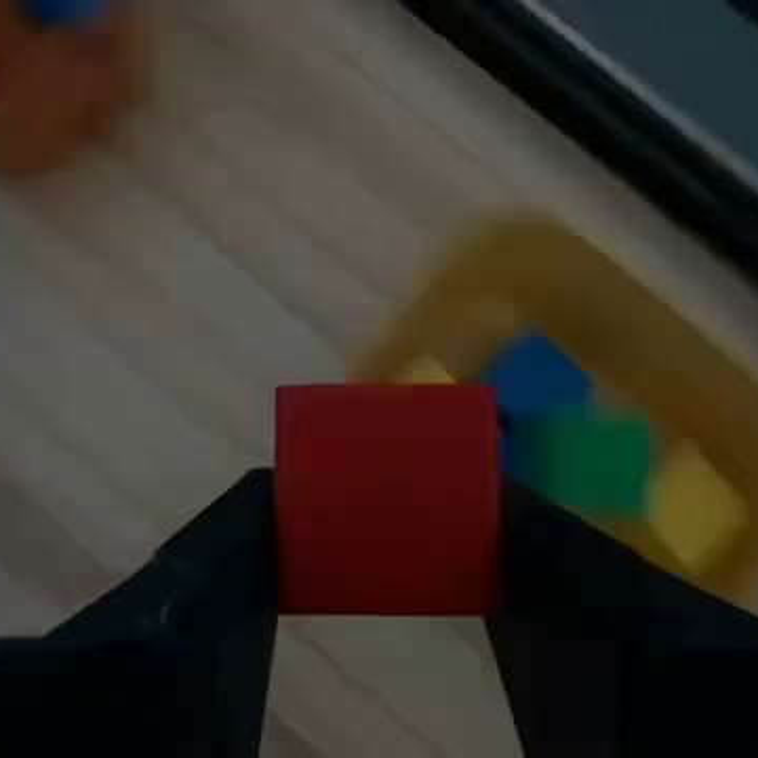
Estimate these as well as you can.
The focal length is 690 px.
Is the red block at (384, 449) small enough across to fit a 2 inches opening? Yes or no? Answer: Yes
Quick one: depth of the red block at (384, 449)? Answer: 3.5 inches
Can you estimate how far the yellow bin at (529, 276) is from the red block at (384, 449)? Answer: 6.7 inches
